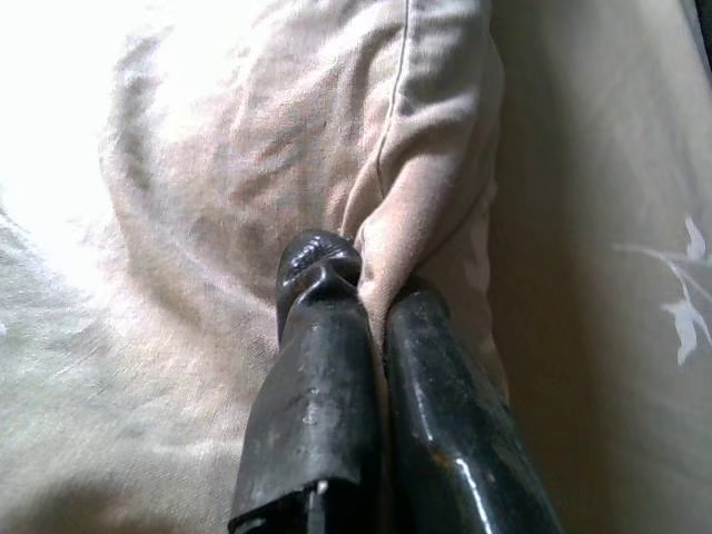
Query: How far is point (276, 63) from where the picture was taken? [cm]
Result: About 11.8 centimeters.
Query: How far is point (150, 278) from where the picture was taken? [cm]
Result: About 10.9 centimeters.
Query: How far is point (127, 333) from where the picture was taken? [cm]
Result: About 10.5 centimeters.
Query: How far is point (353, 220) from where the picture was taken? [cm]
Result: About 10.4 centimeters.
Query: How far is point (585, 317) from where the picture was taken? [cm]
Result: About 21.3 centimeters.
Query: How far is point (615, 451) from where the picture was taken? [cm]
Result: About 19.4 centimeters.
